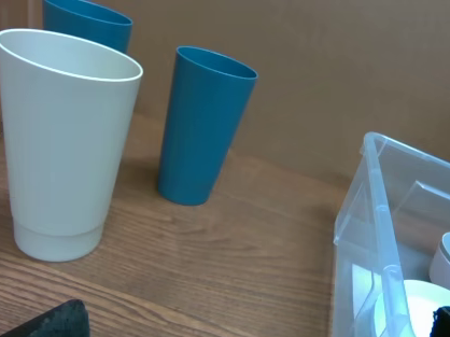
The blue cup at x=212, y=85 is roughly 0.075 metres across.
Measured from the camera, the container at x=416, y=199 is 0.491 metres away.
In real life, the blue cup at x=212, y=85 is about 0.180 metres long.
